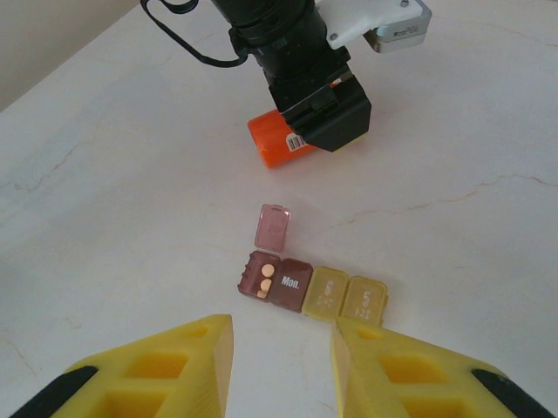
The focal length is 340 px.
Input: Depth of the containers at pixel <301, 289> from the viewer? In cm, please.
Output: 26.8 centimetres or so.
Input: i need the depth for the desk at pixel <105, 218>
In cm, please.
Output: I'd estimate 38.1 centimetres.
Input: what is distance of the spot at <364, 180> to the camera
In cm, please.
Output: Close to 32.8 centimetres.
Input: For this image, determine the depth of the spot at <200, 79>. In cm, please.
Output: Roughly 45.8 centimetres.
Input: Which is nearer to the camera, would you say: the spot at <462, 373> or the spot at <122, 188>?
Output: Pretty sure it's the spot at <462, 373>.
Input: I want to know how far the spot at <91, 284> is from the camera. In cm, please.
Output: It's about 34.2 centimetres away.
